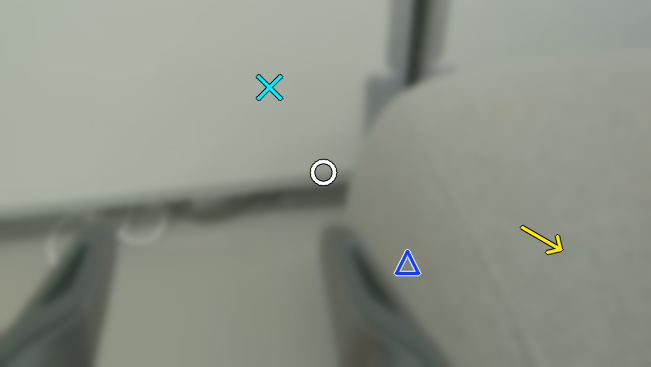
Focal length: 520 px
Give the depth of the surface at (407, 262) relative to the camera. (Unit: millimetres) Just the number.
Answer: 332
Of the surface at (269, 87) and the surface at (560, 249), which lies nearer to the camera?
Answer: surface at (560, 249)
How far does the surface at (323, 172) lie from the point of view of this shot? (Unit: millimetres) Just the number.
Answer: 805
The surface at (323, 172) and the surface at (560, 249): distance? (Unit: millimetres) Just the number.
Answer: 552
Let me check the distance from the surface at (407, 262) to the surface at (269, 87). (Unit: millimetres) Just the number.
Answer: 438
